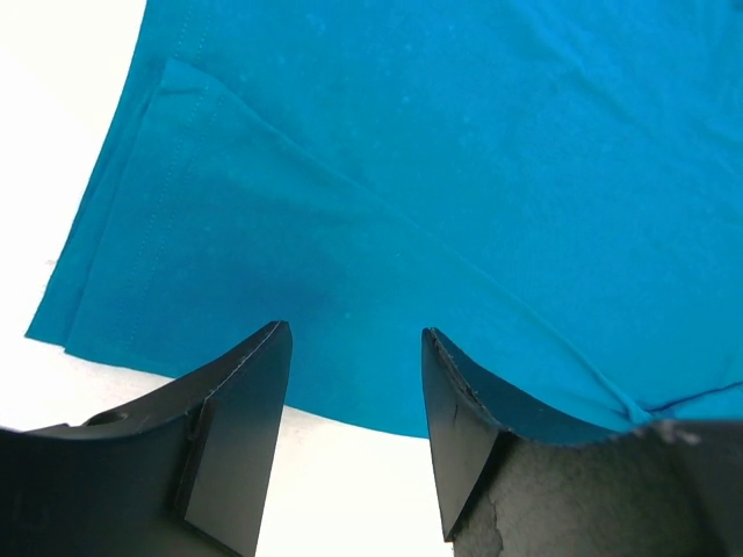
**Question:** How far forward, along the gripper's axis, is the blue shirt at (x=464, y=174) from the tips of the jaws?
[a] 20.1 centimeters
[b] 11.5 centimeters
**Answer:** [b] 11.5 centimeters

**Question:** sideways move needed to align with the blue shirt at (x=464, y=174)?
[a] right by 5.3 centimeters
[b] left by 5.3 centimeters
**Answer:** [a] right by 5.3 centimeters

